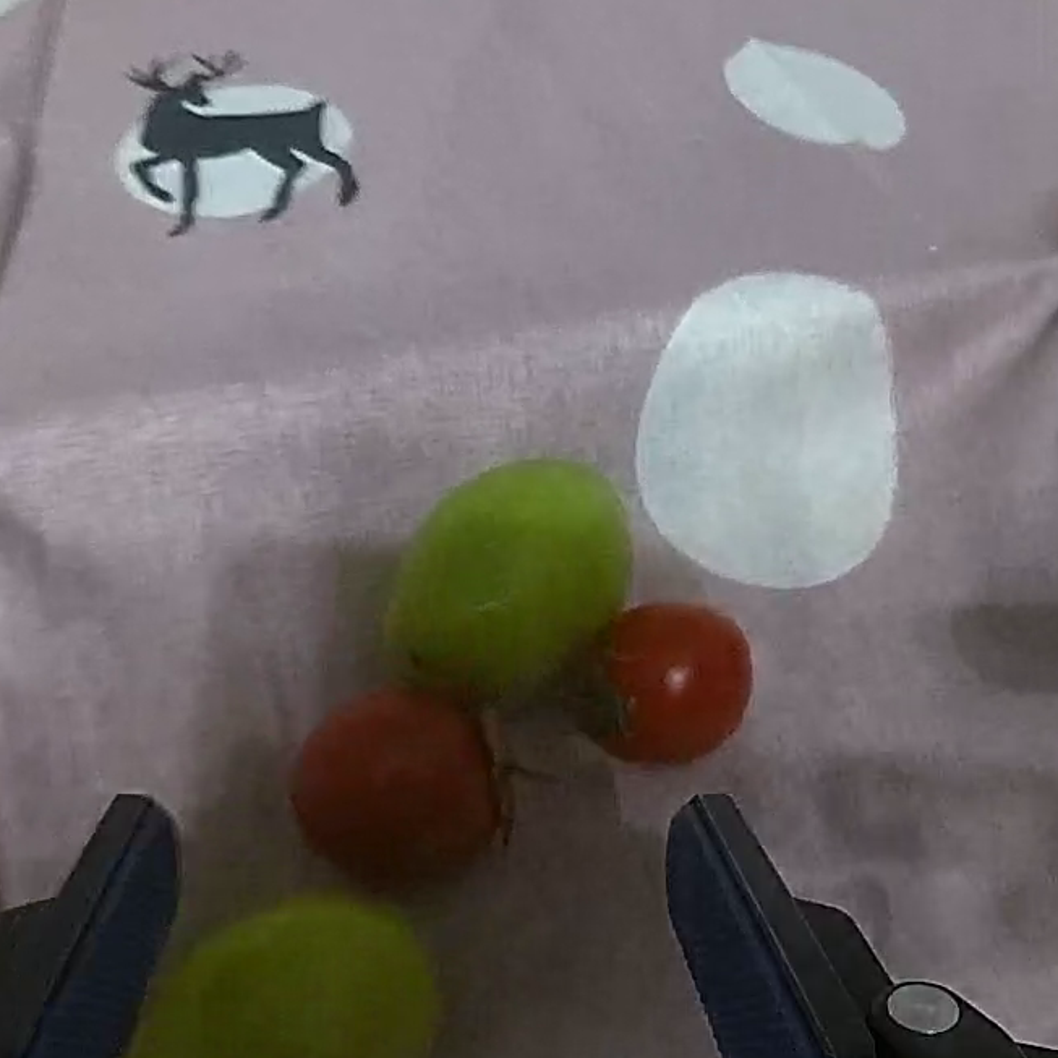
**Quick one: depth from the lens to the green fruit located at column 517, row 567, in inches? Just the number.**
6.1

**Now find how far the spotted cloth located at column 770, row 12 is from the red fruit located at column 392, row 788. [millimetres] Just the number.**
348

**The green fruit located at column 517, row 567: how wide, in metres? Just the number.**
0.033

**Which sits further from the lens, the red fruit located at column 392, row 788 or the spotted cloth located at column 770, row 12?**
spotted cloth

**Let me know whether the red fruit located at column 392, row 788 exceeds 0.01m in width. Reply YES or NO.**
YES

